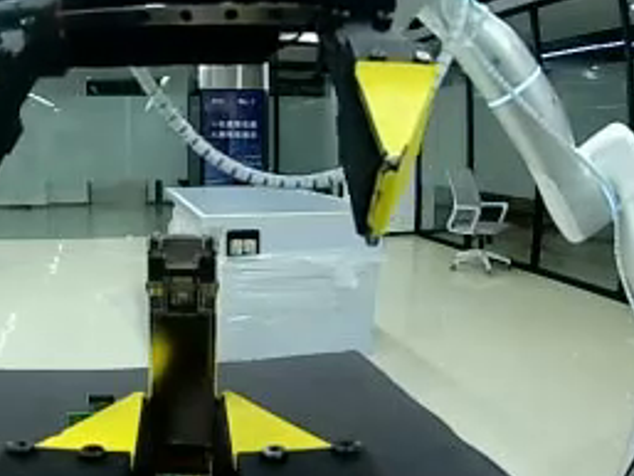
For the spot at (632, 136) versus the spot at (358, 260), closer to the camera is the spot at (632, 136).
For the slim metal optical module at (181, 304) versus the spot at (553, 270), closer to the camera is the slim metal optical module at (181, 304).
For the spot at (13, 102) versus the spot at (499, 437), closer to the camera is the spot at (13, 102).
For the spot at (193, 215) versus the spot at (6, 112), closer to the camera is the spot at (6, 112).
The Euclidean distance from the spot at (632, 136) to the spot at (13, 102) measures 0.8 m.
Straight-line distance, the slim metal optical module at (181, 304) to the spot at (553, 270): 5.1 m.
